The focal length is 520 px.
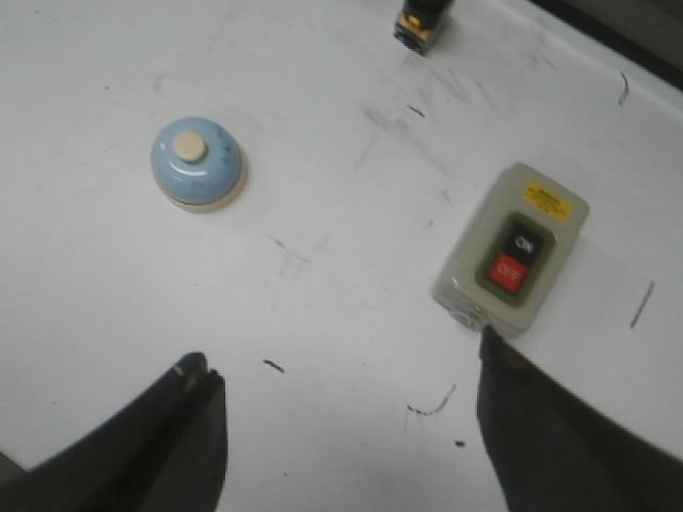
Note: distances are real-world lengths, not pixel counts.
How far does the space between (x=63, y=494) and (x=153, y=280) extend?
0.304m

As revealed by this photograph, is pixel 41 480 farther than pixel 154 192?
No

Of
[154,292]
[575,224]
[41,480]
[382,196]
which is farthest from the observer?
[382,196]

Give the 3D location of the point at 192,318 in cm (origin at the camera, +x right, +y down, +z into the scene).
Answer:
(-9.7, 5.0, 35.1)

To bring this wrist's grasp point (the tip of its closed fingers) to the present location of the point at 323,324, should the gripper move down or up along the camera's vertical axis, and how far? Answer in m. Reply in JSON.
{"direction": "down", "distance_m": 0.023}

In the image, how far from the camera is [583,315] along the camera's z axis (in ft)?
1.209

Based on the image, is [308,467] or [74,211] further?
[74,211]

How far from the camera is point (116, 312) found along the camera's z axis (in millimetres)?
349

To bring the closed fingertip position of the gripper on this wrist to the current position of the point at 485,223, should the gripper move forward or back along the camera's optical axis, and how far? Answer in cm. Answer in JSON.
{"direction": "forward", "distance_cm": 20.9}

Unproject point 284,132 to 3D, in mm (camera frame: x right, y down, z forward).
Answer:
(-40, -81, 386)

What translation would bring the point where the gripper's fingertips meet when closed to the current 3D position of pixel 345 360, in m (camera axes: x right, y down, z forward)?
(0.001, 0.046, 0.235)

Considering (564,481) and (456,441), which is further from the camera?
(456,441)

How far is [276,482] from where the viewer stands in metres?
0.332

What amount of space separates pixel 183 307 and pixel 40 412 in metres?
0.106

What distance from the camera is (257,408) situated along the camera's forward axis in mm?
341

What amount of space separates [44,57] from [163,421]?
391mm

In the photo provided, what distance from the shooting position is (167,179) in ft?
1.130

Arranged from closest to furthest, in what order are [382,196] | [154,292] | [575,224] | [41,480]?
[41,480] < [575,224] < [154,292] < [382,196]

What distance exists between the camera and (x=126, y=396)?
33.7 centimetres

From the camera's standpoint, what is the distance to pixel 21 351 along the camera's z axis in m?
0.339

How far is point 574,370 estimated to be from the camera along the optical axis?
1.180 feet

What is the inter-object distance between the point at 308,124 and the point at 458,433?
239 millimetres

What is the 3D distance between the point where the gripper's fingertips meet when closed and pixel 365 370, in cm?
24.1

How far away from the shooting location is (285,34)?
404 mm

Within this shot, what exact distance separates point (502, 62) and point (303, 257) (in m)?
0.217

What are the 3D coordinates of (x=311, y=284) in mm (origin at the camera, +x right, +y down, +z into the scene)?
(-19, 28, 362)

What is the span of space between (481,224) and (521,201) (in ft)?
0.096
